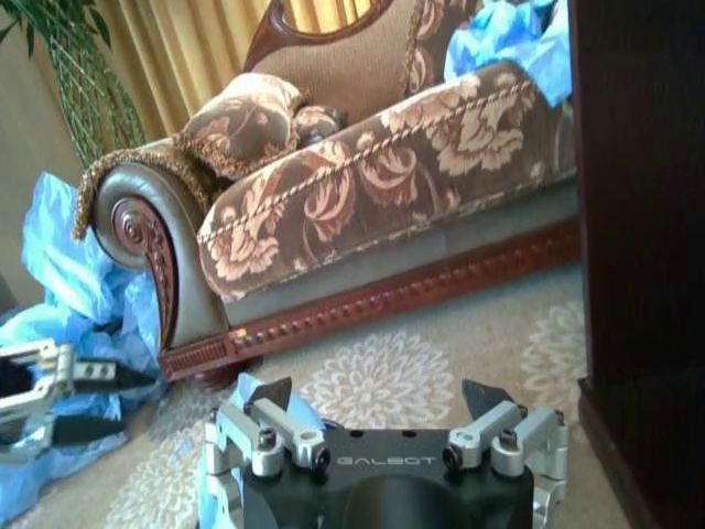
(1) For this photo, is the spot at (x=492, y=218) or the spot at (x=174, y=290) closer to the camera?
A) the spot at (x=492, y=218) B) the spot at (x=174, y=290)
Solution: A
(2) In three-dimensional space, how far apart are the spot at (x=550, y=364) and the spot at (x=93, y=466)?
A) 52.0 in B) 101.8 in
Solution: A
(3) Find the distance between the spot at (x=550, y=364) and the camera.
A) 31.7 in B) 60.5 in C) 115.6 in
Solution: A
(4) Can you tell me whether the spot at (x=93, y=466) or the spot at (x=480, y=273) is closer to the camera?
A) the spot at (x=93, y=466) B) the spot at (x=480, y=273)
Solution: B
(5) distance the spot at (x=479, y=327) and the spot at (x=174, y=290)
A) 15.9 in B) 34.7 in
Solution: B
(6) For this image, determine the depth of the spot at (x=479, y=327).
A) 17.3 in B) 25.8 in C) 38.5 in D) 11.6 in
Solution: C
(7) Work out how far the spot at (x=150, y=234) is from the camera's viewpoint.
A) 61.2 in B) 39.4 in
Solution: B
